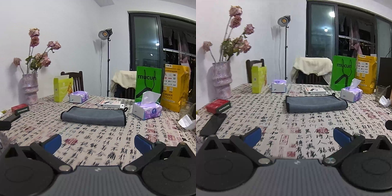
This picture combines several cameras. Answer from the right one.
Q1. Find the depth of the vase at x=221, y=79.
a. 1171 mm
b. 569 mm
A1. b

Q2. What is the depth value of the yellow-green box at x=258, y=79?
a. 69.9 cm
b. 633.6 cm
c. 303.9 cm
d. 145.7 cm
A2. a

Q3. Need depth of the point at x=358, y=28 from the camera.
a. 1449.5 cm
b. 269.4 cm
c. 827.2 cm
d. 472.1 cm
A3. b

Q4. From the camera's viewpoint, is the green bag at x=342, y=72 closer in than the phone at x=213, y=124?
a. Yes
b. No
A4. b

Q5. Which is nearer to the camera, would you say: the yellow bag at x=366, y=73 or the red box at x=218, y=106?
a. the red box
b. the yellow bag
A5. a

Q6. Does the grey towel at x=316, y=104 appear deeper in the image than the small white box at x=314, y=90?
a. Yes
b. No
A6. b

